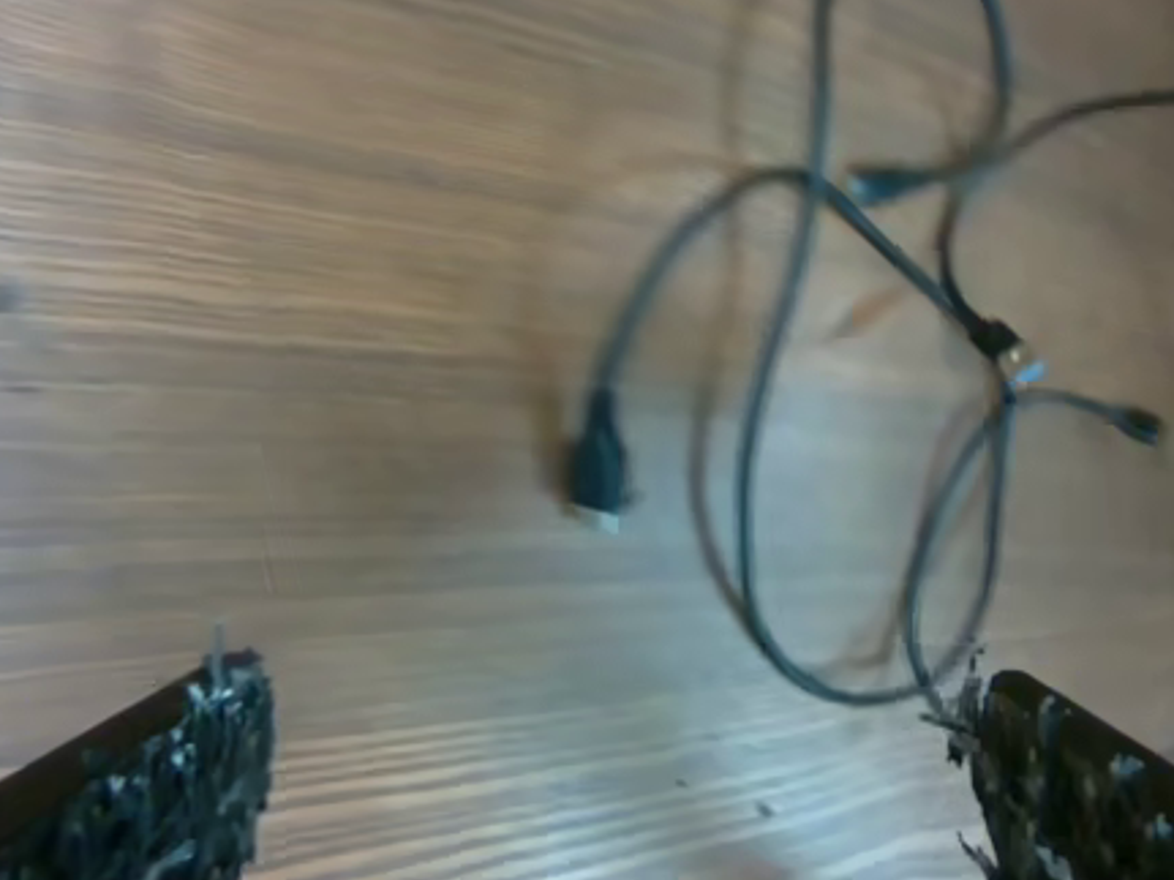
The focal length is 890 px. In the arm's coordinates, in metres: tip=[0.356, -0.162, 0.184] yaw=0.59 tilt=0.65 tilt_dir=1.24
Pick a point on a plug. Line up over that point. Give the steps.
Plug: pixel (600, 461)
Going straight down, the gripper lands at: (291, 455)
Gap right in the image ≈ 0.104 m
Gap up in the image ≈ -0.010 m
Image right, in the arm's axes = (cos(yaw), sin(yaw)) = (cos(0.59), sin(0.59)) = (0.831, 0.556)
Image up, in the arm's axes = (-sin(yaw), cos(yaw)) = (-0.556, 0.831)
Move = gap right · image right + gap up · image up = 0.104 · (0.831, 0.556) + (-0.010) · (-0.556, 0.831) = (0.092, 0.050) m
Goal = tip + move = (0.356, -0.162) + (0.092, 0.050) = (0.448, -0.112) m
Distance to move = √(0.092² + 0.050²) = 0.105 m
Lined up already (within 0.02 m)? 0.105 ≥ 0.02, so no
